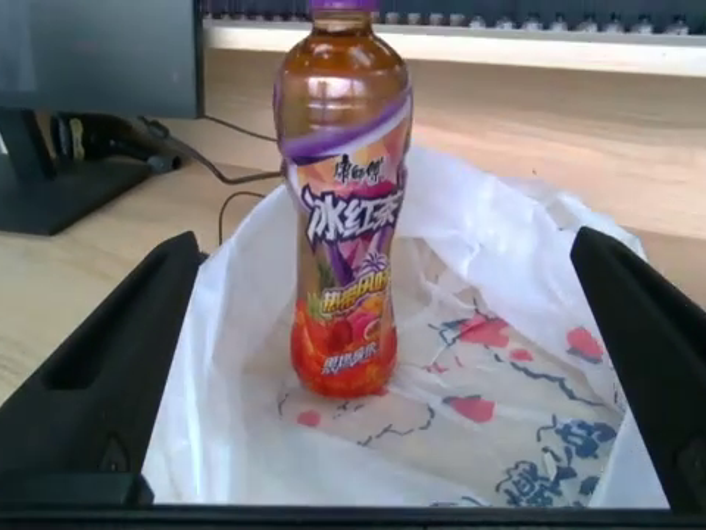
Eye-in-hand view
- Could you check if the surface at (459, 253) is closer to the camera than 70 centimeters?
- Yep
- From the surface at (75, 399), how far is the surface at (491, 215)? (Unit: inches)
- 14.1 inches
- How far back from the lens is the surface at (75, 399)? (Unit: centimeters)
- 7.4 centimeters
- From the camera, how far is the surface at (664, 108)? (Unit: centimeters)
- 45.7 centimeters
